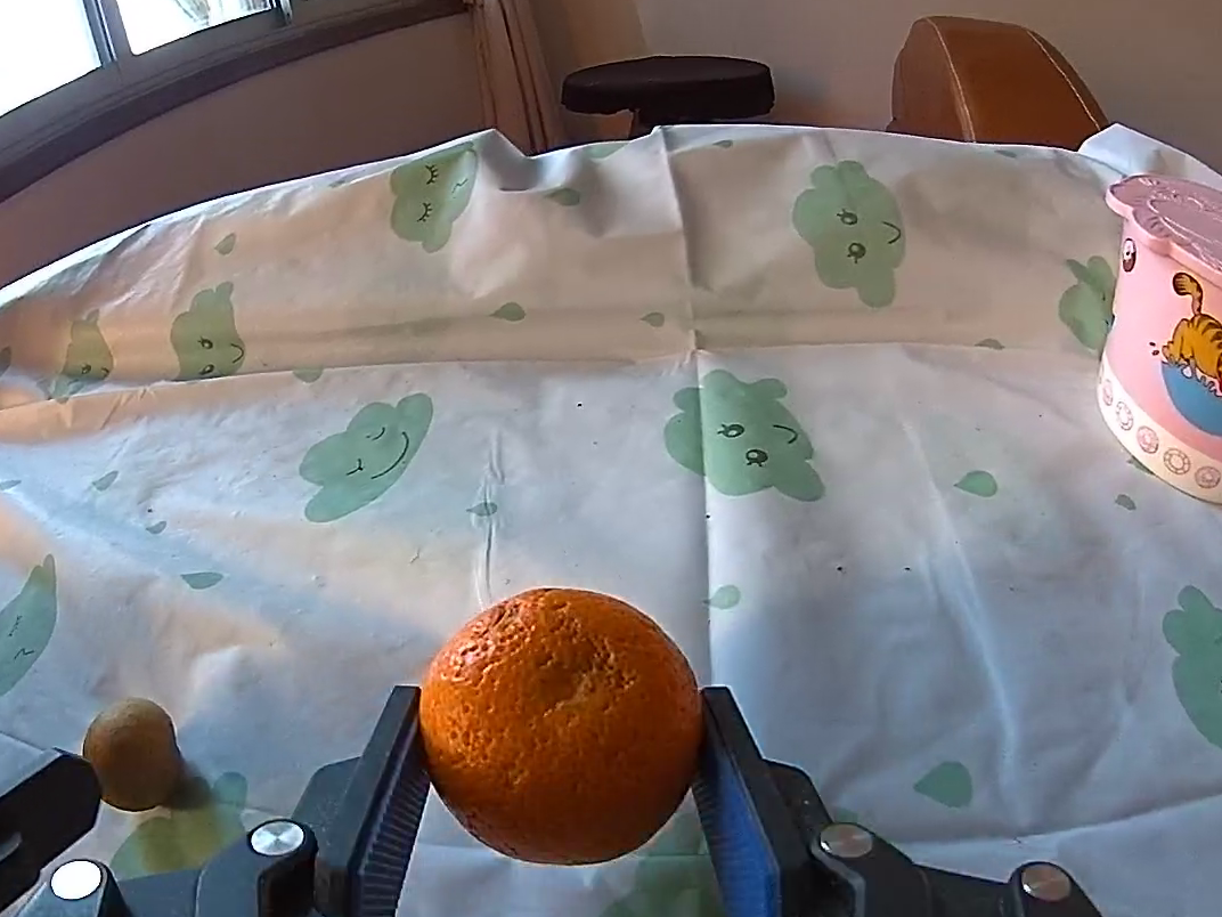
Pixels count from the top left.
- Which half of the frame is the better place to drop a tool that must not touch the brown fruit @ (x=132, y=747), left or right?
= right
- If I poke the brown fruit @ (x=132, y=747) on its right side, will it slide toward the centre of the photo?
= no
